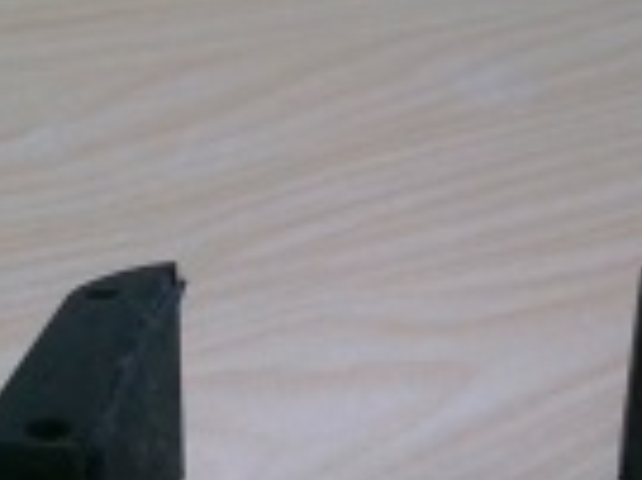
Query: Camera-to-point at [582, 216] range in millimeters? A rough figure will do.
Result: The range from the camera to the point at [582, 216] is 316 mm.
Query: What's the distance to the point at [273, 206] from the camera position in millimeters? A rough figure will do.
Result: The range from the camera to the point at [273, 206] is 296 mm.
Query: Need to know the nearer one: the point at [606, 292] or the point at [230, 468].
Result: Of the point at [606, 292] and the point at [230, 468], the camera is closer to the point at [230, 468].
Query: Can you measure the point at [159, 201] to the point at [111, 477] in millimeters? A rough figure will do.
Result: The distance separating the point at [159, 201] and the point at [111, 477] is roughly 213 mm.
